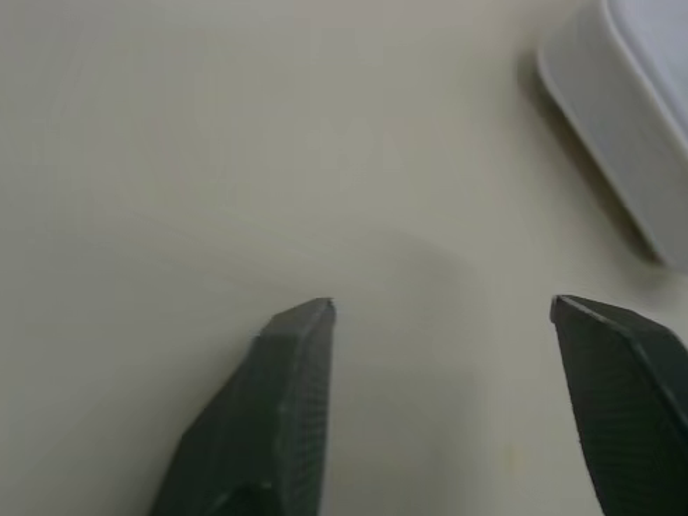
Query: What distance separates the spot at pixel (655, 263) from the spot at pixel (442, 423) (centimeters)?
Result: Around 10.4 centimeters.
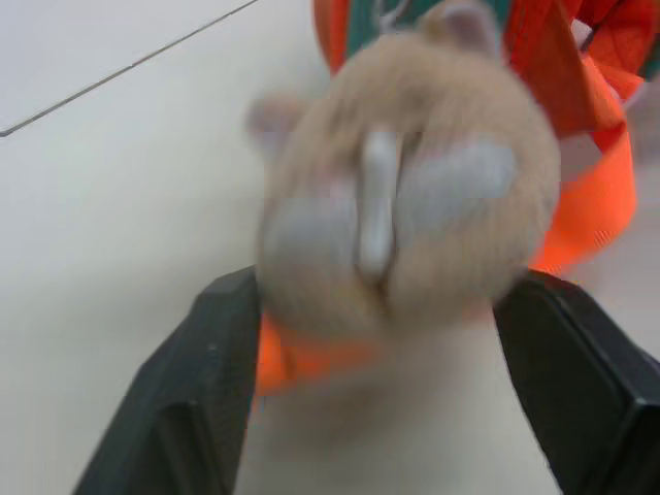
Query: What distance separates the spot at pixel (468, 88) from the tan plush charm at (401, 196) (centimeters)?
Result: Around 2.5 centimeters.
